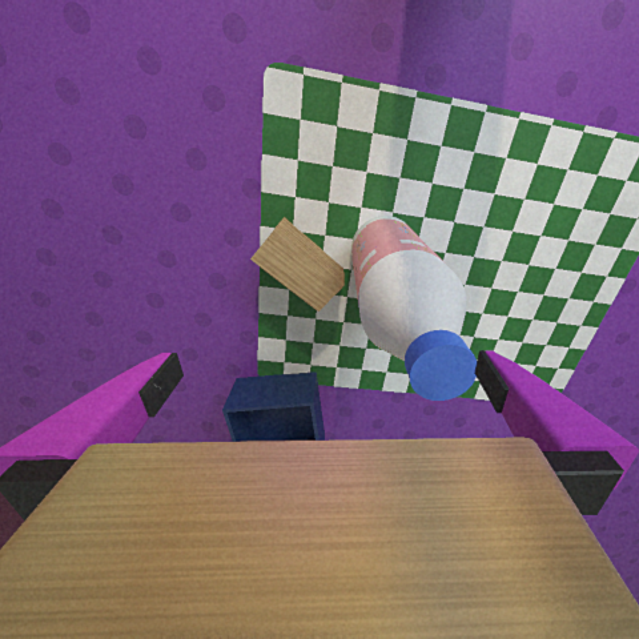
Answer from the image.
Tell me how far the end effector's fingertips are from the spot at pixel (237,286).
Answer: 25.5 cm
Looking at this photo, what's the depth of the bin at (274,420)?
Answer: 41.5 cm
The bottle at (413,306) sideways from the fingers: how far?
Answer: right: 3.9 cm
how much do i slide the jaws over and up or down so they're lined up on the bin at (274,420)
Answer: left: 9.2 cm; down: 24.4 cm
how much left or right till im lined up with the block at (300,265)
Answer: left: 3.5 cm
